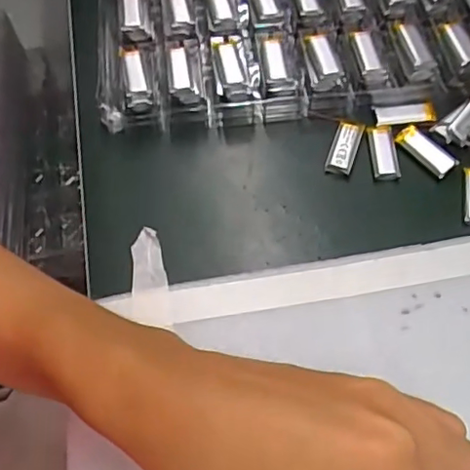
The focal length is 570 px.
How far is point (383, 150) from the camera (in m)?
0.355
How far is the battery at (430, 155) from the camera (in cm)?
35.6
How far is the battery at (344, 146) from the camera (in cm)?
35.9
